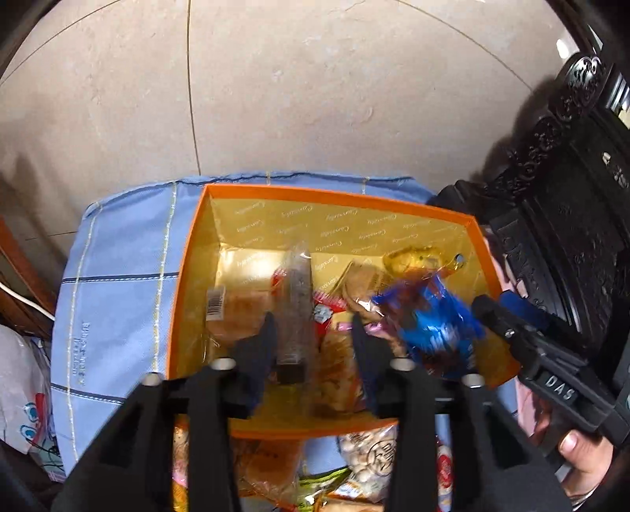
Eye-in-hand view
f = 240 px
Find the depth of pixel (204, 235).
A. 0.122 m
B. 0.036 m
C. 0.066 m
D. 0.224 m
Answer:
D. 0.224 m
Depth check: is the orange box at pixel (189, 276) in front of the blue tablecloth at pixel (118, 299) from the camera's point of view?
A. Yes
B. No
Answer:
A. Yes
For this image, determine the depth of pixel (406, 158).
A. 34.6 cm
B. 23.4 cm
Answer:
A. 34.6 cm
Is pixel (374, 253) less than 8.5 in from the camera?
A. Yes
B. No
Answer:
B. No
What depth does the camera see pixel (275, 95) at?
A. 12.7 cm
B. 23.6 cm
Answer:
B. 23.6 cm
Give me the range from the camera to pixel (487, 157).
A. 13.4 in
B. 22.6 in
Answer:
A. 13.4 in
